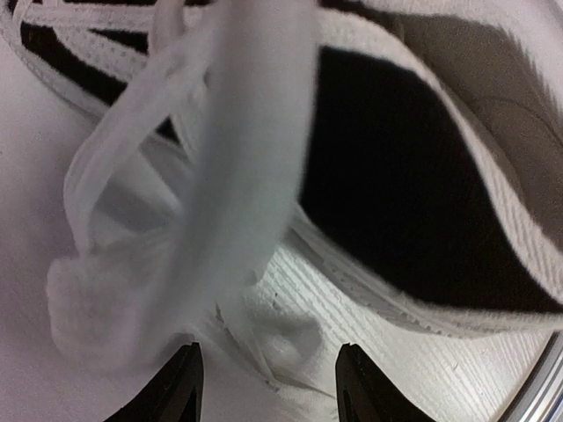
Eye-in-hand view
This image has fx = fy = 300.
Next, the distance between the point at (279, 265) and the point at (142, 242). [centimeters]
I get 5.0 centimeters.
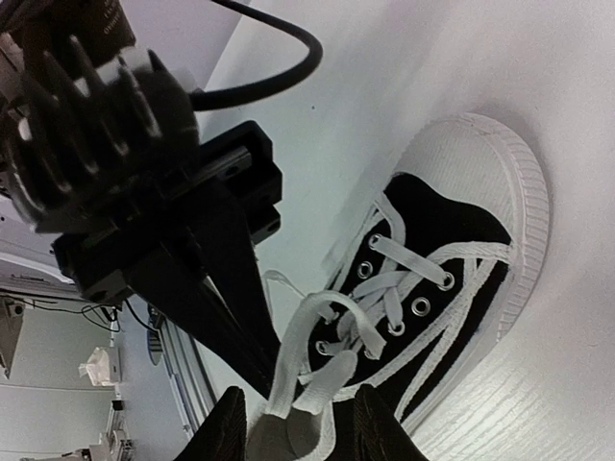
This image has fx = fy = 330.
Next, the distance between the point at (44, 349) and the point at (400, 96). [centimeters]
I get 182.0 centimeters.
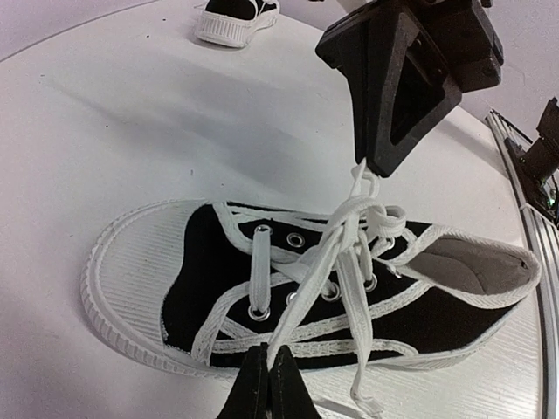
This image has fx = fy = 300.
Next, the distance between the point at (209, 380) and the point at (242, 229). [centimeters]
I get 7.9 centimeters.
